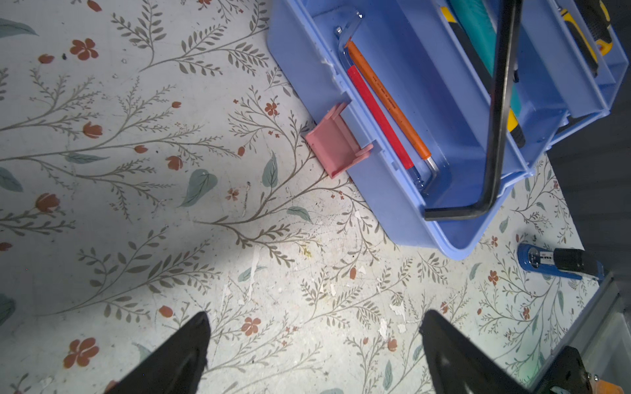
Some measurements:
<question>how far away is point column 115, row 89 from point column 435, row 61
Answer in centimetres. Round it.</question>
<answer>27</answer>
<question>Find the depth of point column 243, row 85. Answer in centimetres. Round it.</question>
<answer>21</answer>
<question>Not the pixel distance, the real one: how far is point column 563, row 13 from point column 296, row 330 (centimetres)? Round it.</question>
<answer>38</answer>
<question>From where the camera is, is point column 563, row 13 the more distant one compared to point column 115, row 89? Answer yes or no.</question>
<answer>yes</answer>
